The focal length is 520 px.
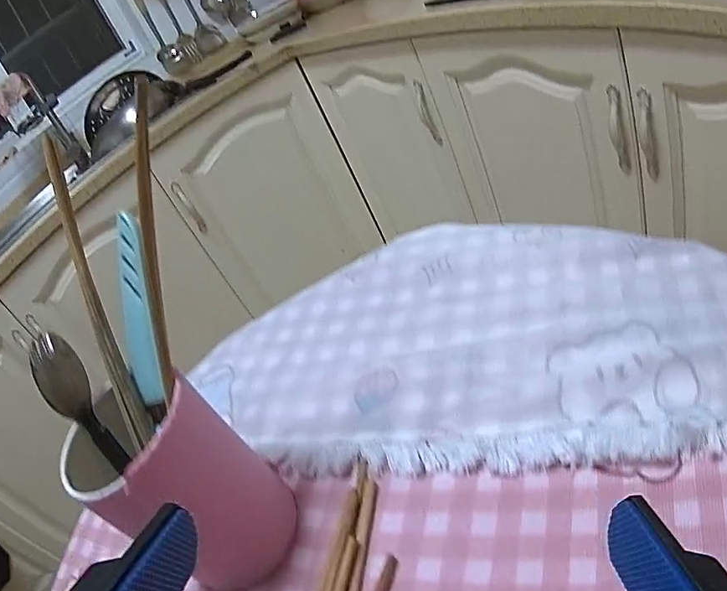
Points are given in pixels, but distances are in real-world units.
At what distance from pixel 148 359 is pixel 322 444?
0.12 meters

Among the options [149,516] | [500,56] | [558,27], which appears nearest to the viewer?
[149,516]

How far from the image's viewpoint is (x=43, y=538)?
104.4 cm

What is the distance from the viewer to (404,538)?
23.3 centimetres

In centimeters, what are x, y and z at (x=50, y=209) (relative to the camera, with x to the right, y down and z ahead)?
(-65.6, -19.6, 93.6)

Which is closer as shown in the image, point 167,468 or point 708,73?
point 167,468

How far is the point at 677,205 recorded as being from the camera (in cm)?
64.9

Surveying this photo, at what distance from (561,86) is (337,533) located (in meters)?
0.69

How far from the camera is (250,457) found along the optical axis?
0.25 m

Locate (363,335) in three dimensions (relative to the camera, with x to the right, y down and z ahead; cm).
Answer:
(0.0, 2.7, 35.6)

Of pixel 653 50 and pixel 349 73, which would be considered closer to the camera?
pixel 653 50

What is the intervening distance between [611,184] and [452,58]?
1.106 ft

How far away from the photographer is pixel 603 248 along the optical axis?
0.32 meters

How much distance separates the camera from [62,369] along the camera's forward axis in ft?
0.76

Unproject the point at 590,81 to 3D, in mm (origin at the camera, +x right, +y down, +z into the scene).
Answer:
(309, -310, 635)

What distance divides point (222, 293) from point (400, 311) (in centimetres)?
94.2

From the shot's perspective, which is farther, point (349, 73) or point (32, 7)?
point (32, 7)

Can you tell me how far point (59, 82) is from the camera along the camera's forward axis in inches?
53.56

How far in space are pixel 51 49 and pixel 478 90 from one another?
4.480ft

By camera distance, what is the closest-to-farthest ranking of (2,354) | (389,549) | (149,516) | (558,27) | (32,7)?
(149,516) → (389,549) → (558,27) → (2,354) → (32,7)

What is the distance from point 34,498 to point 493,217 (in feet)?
4.13

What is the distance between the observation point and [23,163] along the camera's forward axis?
4.260ft

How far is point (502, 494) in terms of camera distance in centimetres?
22.9
